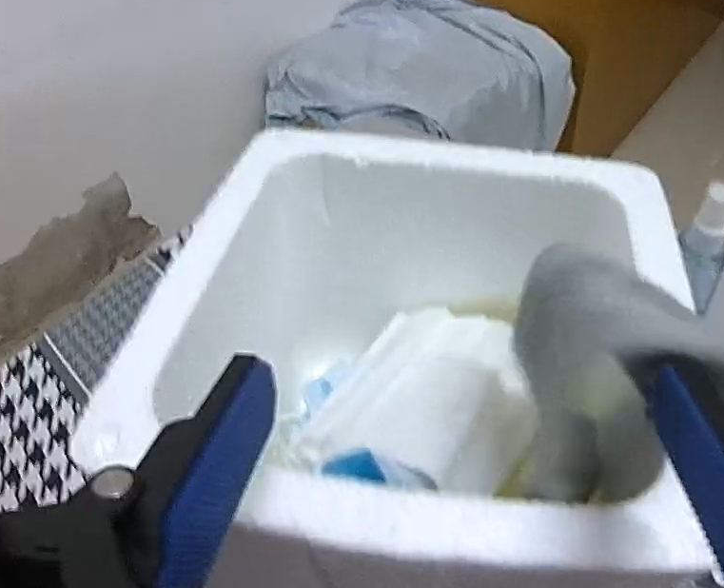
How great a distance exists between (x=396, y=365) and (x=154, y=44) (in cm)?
104.1

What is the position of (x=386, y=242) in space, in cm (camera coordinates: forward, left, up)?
(26.9, -1.1, 2.4)

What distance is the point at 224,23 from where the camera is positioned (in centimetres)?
113.9

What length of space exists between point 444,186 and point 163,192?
1.140 meters

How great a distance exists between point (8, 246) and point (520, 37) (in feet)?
3.988

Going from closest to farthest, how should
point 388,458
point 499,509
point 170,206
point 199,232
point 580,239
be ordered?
point 499,509, point 388,458, point 199,232, point 580,239, point 170,206

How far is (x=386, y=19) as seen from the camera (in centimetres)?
135.1

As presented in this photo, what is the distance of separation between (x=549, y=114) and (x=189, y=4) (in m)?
0.846

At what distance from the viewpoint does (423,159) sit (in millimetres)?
240

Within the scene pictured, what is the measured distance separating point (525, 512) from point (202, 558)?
80 millimetres

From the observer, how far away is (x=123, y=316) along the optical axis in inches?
16.08

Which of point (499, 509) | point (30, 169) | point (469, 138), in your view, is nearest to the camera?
point (499, 509)

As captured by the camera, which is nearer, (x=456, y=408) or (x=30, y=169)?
(x=456, y=408)

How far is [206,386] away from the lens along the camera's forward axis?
0.196m

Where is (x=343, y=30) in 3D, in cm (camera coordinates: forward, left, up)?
(131.9, 5.9, 63.3)

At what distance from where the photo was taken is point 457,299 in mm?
285

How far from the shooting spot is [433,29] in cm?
129.4

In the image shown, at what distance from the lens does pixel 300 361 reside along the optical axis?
0.962ft

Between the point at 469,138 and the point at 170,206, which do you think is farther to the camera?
the point at 170,206

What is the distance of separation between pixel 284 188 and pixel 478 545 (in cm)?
16.9

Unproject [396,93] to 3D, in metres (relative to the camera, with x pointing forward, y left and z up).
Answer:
(1.117, -0.063, 0.398)

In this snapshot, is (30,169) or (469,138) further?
(469,138)

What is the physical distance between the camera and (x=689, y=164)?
1753 millimetres
